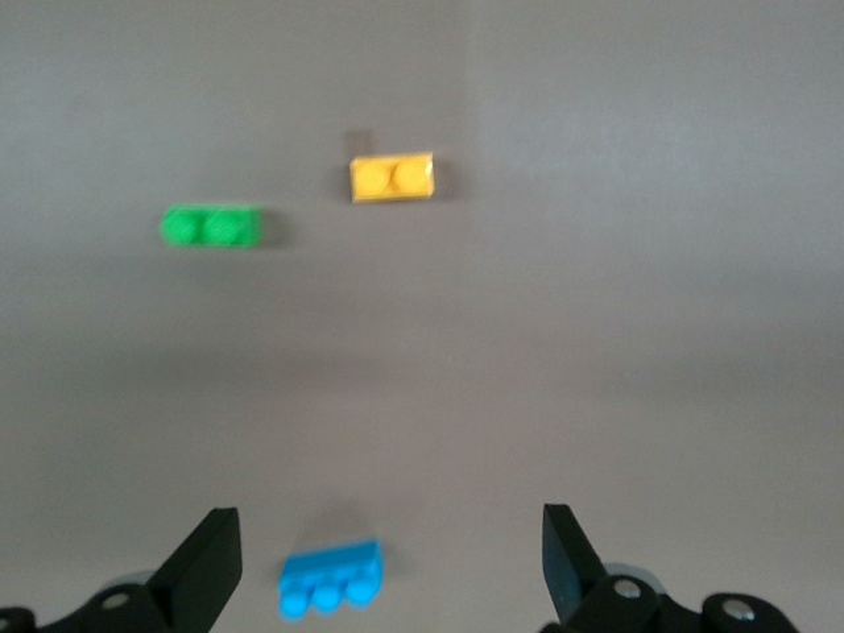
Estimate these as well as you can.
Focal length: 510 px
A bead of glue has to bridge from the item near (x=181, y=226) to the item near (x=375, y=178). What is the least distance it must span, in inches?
3.2
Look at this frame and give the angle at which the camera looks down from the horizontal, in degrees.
78
